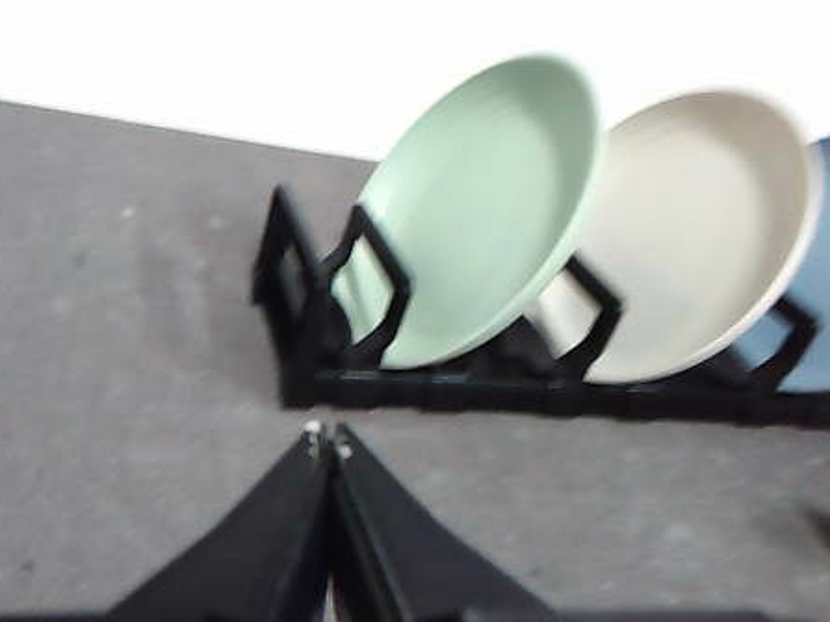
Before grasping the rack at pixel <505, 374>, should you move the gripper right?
yep
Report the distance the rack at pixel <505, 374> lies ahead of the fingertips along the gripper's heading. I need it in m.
0.337m
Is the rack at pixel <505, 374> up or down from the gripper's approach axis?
down
